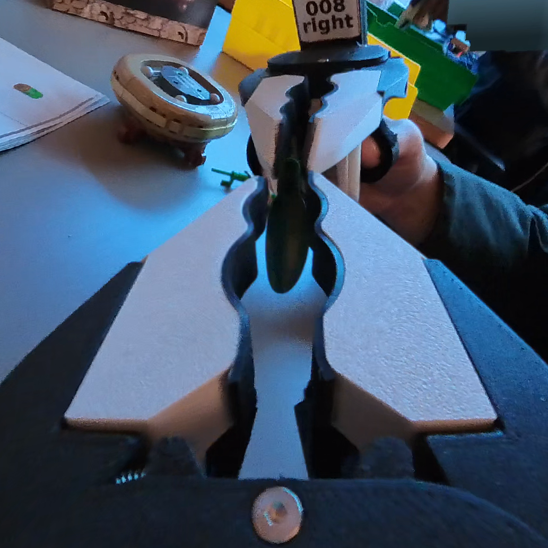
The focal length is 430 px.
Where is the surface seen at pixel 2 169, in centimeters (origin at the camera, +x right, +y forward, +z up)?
(-16.6, 26.4, 6.8)

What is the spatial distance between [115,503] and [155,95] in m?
0.300

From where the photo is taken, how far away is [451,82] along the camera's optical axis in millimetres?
849

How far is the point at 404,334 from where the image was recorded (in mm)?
79

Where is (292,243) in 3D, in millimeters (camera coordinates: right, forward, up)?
(7, 142, 12)

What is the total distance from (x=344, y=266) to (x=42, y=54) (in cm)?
40.3

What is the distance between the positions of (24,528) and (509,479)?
6.2cm

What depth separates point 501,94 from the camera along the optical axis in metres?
0.908

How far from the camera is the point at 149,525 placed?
0.179 ft

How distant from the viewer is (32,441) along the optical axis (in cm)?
6.7

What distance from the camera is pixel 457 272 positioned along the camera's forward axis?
34.6 cm

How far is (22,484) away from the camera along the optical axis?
0.063 m

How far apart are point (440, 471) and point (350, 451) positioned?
0.175m

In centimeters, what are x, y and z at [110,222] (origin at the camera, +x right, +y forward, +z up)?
(-10.3, 27.6, 3.7)

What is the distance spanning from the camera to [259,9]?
20.88 inches

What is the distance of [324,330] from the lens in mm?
80
